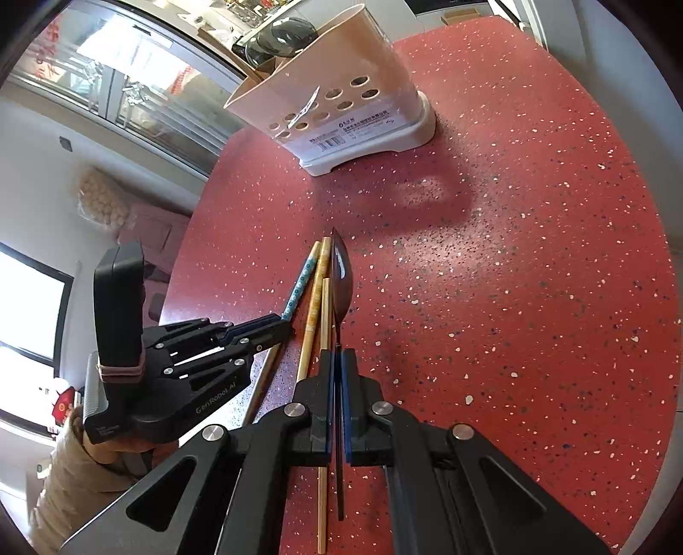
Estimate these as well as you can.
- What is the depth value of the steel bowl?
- Can't see any steel bowl
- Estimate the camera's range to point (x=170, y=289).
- Approximately 50.3 centimetres
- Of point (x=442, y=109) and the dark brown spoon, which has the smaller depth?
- The dark brown spoon
